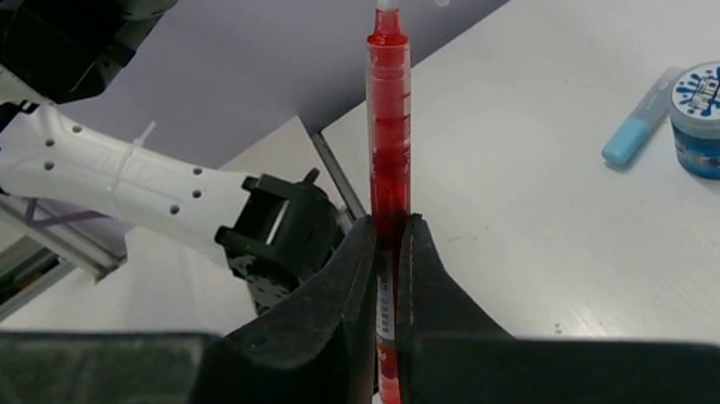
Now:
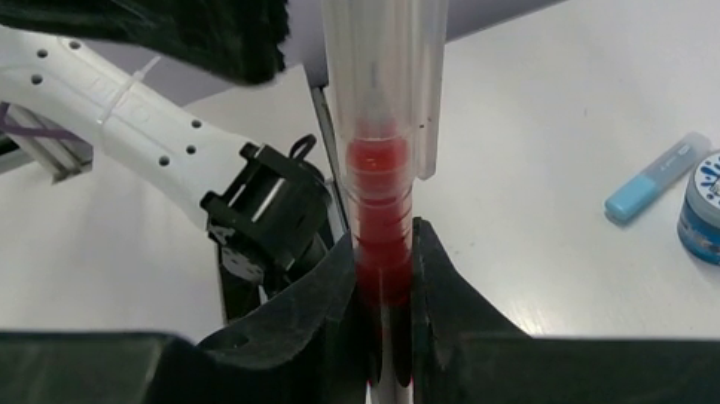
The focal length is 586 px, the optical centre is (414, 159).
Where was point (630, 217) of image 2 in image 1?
[628, 160]
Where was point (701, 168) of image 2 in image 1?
[676, 89]
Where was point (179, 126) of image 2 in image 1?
[182, 177]
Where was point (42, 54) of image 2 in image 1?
[50, 143]
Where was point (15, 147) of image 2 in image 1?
[56, 261]
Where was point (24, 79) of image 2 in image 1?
[38, 168]
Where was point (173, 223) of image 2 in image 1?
[209, 287]
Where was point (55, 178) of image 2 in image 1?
[97, 278]
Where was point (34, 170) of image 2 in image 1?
[77, 275]
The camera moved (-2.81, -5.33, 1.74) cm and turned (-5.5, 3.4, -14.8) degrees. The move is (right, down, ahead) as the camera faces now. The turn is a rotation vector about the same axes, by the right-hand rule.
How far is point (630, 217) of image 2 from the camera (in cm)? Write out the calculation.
Same point in image 1: (628, 160)
Lens distortion: small
Corrected for the turn = (628, 160) rotated by (5.5, -3.4, 14.8) degrees = (590, 154)
Parallax in y = 154 - 217 = -63 px
Pixels from centre = 154 - 159 = -5 px
Depth = (focal length * move down - pixels from centre * move ahead) / parallax = (586 * (-5.33) - (-5) * 1.74) / (-63) = (-3123.38 - (-8.7)) / (-63) = -3114.68 / (-63) = 49.4 cm
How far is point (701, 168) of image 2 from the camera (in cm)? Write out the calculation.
Same point in image 1: (676, 89)
Lens distortion: small
Corrected for the turn = (676, 89) rotated by (5.5, -3.4, 14.8) degrees = (654, 99)
Parallax in y = 99 - 168 = -69 px
Pixels from centre = 99 - 159 = -60 px
Depth = (focal length * move down - pixels from centre * move ahead) / parallax = (586 * (-5.33) - (-60) * 1.74) / (-69) = (-3123.38 - (-104.4)) / (-69) = -3018.98 / (-69) = 43.8 cm
